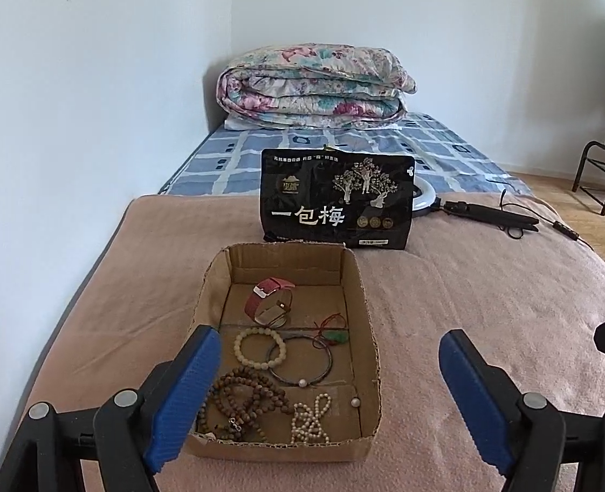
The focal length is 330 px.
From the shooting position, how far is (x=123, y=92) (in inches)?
21.52

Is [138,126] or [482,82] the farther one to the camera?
[482,82]

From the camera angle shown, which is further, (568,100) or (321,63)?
(568,100)

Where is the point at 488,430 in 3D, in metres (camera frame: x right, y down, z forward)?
(0.045, 0.046, 0.063)

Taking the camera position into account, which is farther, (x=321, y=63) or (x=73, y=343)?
(x=321, y=63)

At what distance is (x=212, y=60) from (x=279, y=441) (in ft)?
4.291

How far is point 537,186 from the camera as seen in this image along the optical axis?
1.644 meters

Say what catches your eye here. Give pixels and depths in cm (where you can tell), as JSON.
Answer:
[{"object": "green pendant", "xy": [333, 334], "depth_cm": 37.6}, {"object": "red-strapped watch", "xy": [268, 303]}, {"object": "folded floral quilt", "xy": [314, 84], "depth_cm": 112.3}, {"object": "thin metal bangle", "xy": [302, 363]}, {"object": "brown wooden bead strand", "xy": [239, 401]}, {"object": "black snack bag", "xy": [339, 199], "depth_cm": 50.6}]

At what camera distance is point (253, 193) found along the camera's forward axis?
0.714 metres

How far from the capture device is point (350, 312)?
388 millimetres

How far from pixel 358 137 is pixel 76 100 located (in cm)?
92.5

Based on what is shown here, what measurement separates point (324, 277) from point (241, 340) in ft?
0.464

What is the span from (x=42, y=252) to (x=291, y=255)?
14.06 inches

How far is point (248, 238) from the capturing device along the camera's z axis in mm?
556

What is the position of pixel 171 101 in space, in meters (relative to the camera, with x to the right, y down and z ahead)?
(-0.365, -0.394, 0.804)

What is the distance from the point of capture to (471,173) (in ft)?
2.818

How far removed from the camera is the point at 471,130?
1.681 m

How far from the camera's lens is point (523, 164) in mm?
1780
